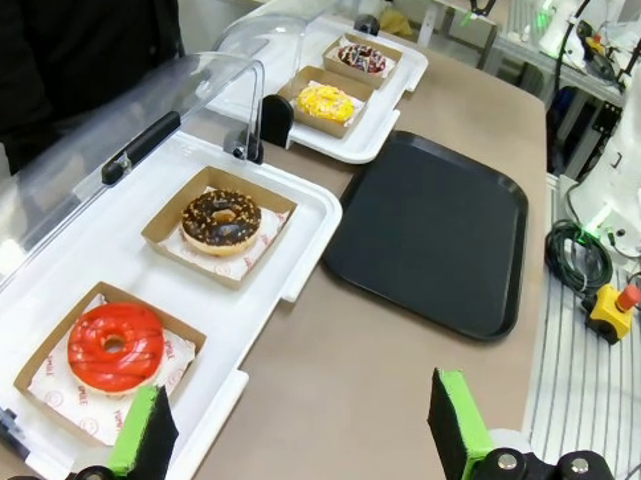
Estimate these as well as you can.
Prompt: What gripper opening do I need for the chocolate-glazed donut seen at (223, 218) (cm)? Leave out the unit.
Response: 8.9

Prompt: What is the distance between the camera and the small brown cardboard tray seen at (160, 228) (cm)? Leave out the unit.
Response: 52.7

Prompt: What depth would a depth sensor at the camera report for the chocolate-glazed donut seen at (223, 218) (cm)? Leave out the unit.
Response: 53.9

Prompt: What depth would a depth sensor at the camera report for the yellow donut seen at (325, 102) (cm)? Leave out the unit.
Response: 71.5

